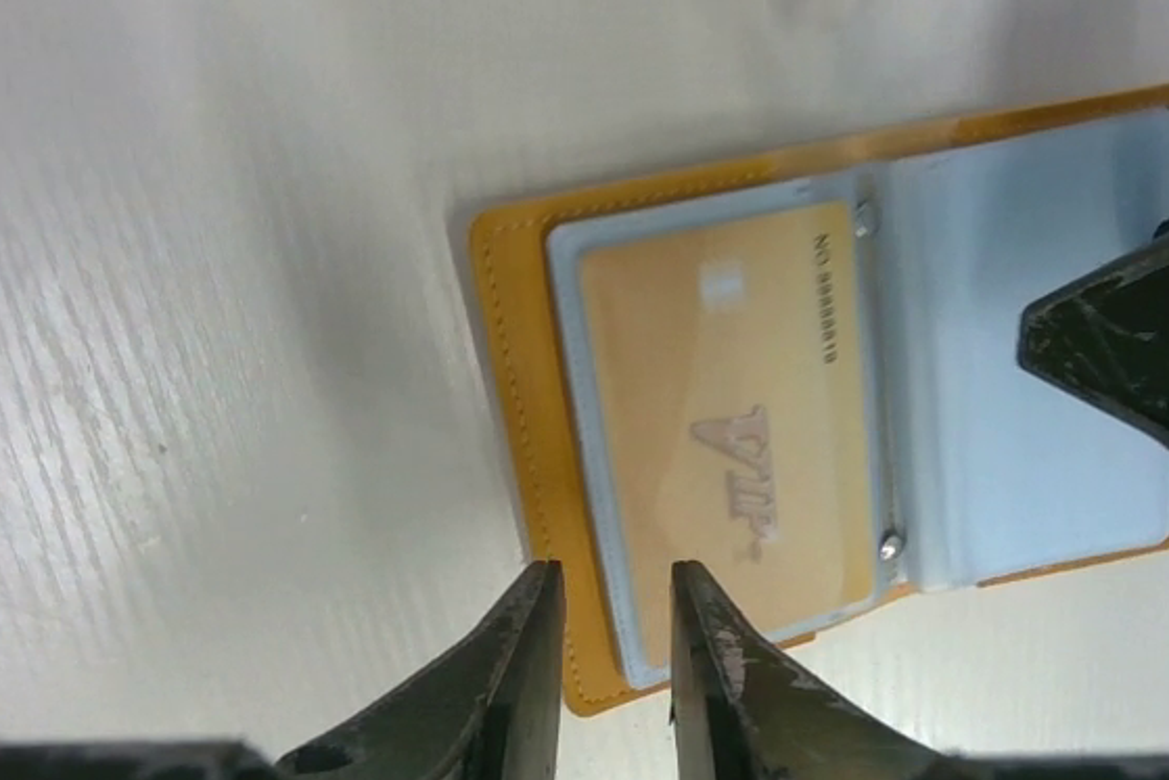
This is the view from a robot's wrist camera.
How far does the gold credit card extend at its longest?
I'd say 0.08 metres.
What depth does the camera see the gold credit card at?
0.17 metres or so.
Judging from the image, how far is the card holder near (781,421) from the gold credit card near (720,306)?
My estimate is 0.03 metres.
